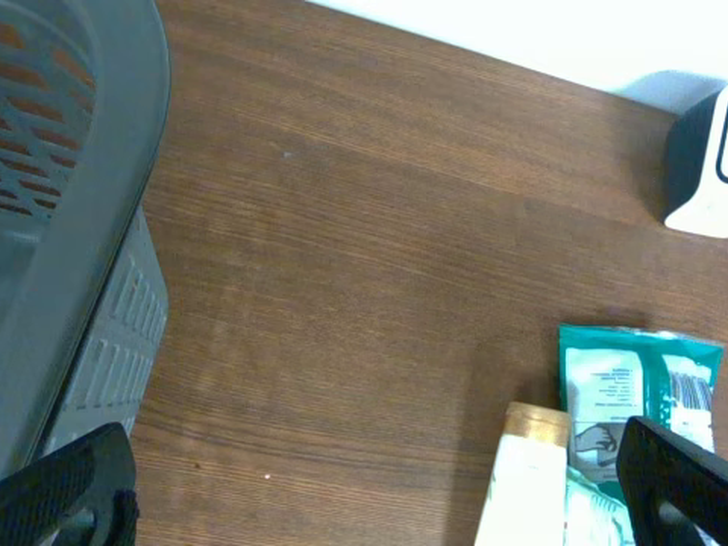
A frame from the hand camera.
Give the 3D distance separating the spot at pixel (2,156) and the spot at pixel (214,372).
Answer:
7.7in
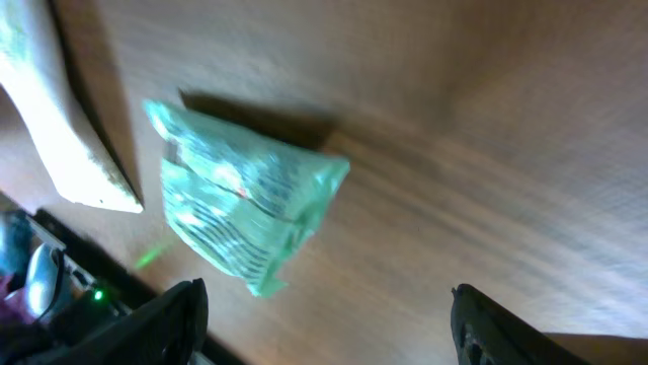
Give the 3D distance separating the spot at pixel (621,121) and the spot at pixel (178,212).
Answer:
7.6in
